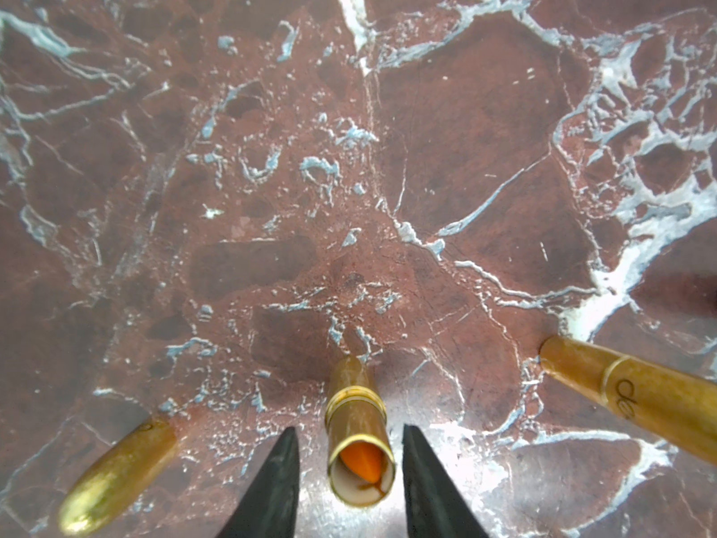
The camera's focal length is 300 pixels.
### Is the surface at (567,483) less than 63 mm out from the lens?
No.

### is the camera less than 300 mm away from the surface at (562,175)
Yes.

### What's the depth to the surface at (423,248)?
131 mm.

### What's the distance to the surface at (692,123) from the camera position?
139 mm.

